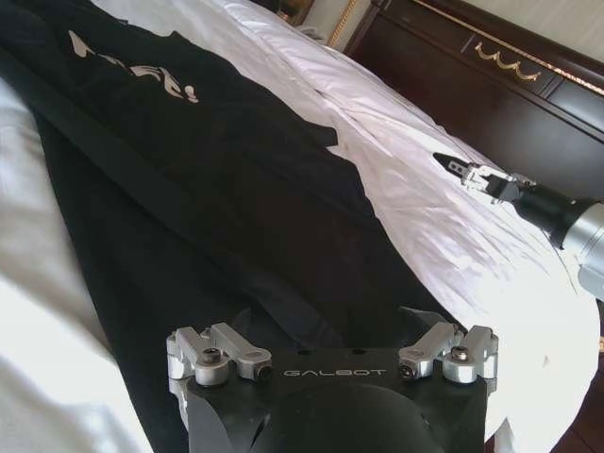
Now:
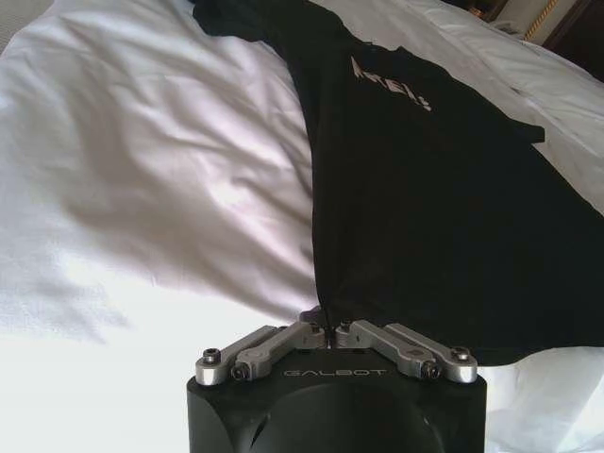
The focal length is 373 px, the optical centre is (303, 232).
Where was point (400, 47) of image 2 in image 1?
[175, 33]
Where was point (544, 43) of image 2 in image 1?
[344, 49]
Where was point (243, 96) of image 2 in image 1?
out of view
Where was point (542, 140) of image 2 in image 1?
[335, 142]
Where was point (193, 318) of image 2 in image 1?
out of view
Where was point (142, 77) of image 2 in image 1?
out of view
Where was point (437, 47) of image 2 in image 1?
[230, 41]
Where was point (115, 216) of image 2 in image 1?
out of view
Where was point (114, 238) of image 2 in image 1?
out of view
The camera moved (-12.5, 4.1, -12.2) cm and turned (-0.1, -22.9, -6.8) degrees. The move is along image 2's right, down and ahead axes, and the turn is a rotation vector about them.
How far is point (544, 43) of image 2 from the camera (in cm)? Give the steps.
Match in image 1: (344, 49)
Lens distortion: small
Corrected for the turn = (344, 49) rotated by (0.1, 22.9, 6.8) degrees = (538, 37)
Shift in x = 538 − 544 = -6 px, too small to triangulate
Estimated depth ≈ 215.2 cm
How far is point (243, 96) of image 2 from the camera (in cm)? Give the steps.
Match in image 1: out of view, so can't triangulate
Estimated depth ≈ 39.0 cm
